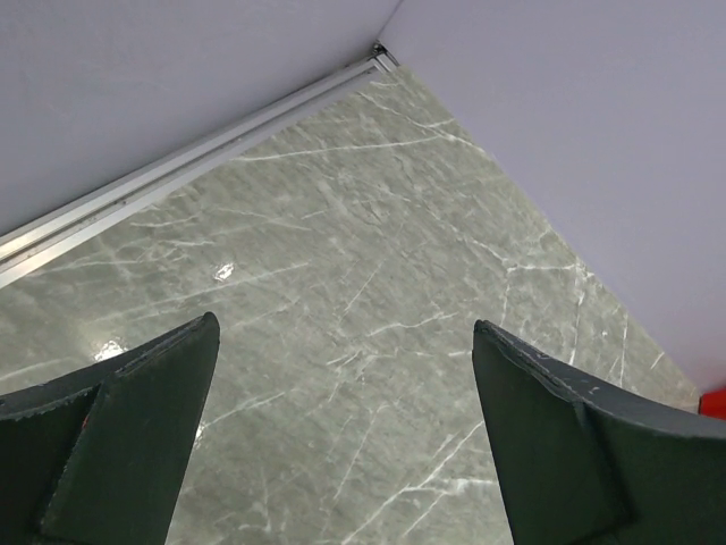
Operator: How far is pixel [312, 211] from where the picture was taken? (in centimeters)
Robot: About 47.4 cm.
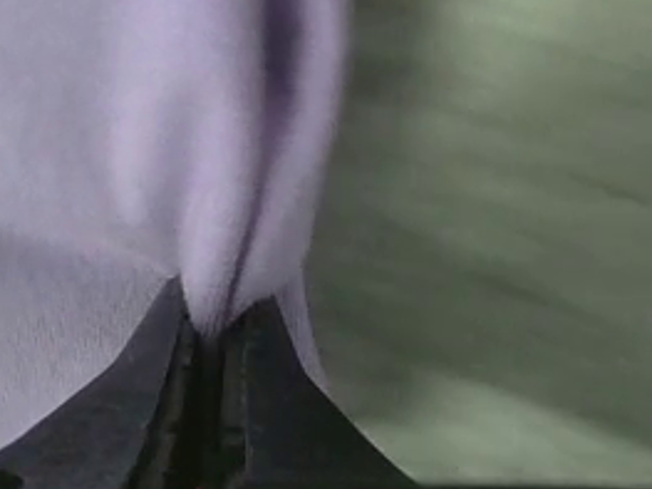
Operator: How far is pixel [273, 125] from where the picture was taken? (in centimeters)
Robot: About 13.1 cm.
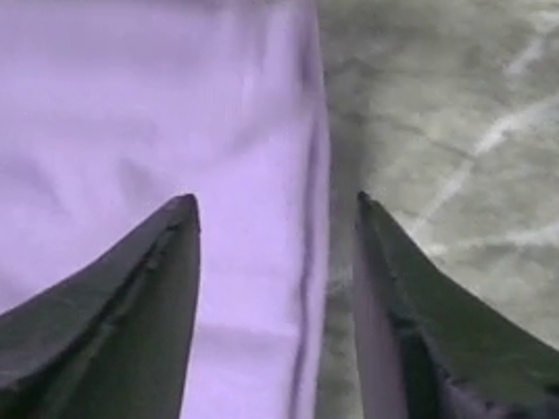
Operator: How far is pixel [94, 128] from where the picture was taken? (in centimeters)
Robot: About 22.1 cm.
